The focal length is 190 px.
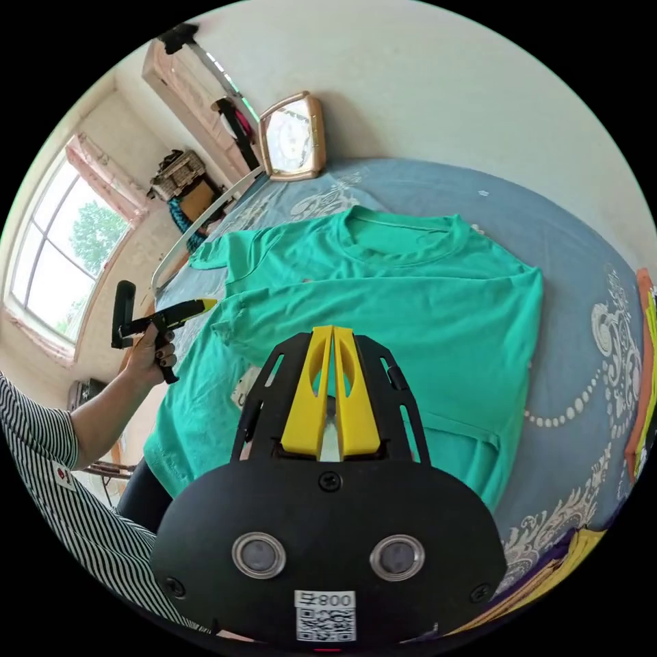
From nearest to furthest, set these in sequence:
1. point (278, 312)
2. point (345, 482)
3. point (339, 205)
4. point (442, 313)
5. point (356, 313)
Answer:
1. point (345, 482)
2. point (442, 313)
3. point (356, 313)
4. point (278, 312)
5. point (339, 205)

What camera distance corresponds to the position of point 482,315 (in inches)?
12.50

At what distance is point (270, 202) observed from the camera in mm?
917

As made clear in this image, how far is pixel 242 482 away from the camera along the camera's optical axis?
0.139 feet

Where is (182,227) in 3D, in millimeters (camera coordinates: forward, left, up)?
(2478, 2678, 1915)

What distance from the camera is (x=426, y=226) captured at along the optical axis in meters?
0.445

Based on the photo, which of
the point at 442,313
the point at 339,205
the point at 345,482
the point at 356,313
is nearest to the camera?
the point at 345,482

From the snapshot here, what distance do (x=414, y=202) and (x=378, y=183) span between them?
0.223 metres

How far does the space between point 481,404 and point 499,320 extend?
0.173 m

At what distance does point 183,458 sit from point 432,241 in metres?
0.978

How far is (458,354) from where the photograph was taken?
31.2 cm

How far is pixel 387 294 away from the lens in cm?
41.7

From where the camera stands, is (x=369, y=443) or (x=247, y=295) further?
(x=247, y=295)

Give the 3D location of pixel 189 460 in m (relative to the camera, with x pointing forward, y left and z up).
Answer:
(0.422, 0.449, -0.390)

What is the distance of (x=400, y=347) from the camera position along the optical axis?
1.180 ft

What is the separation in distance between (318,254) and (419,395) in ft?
1.539

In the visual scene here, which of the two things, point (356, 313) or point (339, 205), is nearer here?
point (356, 313)

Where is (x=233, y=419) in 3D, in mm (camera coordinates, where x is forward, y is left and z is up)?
(434, 258, -220)

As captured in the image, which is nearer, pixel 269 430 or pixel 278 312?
pixel 269 430

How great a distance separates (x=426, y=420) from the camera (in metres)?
0.291

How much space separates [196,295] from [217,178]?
9.065ft

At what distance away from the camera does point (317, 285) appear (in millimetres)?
494

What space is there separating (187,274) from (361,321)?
120.1 cm
